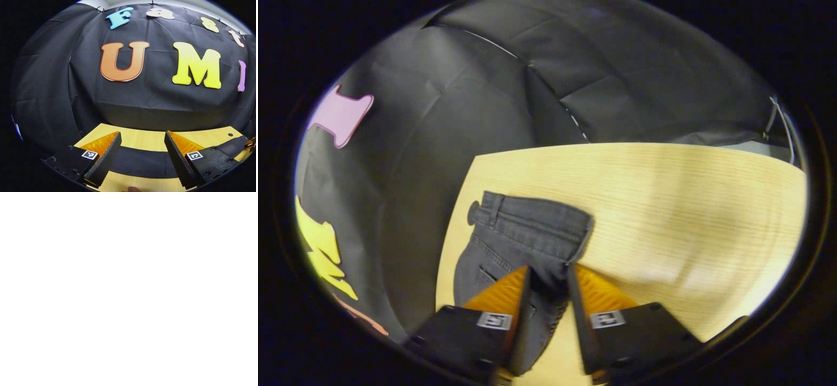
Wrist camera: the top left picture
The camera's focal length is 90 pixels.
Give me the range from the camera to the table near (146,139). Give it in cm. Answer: Approximately 43 centimetres.
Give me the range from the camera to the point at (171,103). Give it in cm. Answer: Approximately 43 centimetres.
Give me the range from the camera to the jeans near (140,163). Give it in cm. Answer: Approximately 28 centimetres.
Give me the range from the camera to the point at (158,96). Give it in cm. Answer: Approximately 44 centimetres.
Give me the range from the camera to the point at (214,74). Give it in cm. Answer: Approximately 33 centimetres.
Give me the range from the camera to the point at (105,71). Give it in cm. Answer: Approximately 49 centimetres.
